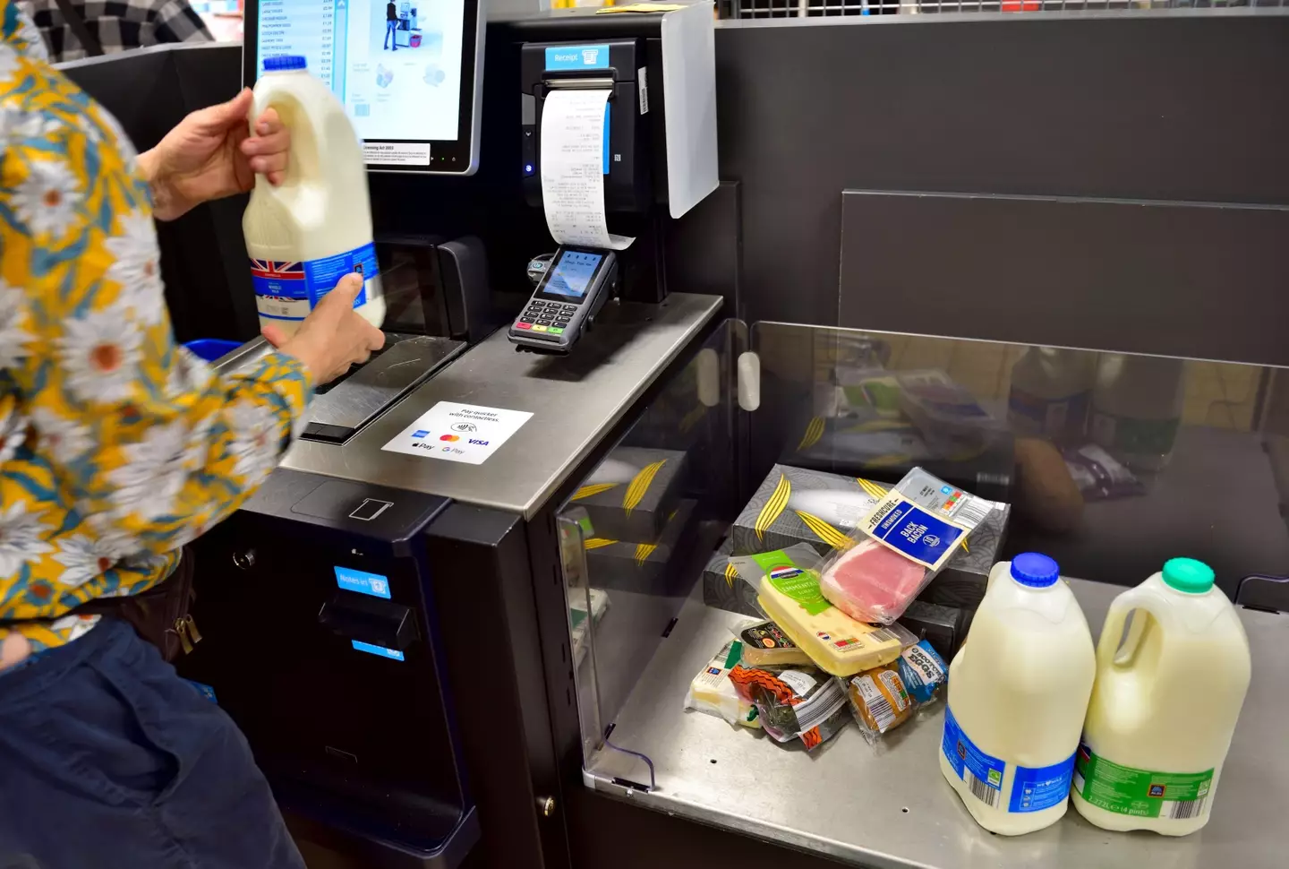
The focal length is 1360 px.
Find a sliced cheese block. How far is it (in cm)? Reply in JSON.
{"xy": [829, 633], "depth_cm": 137.6}
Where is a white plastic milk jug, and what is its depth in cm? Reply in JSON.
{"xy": [1020, 699], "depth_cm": 118.4}
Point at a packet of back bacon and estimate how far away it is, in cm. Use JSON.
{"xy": [900, 546], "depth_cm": 144.0}
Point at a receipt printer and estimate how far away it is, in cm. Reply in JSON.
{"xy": [618, 112], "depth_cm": 140.4}
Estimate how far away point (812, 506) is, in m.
1.576
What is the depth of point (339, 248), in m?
1.295
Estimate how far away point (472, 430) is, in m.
1.329
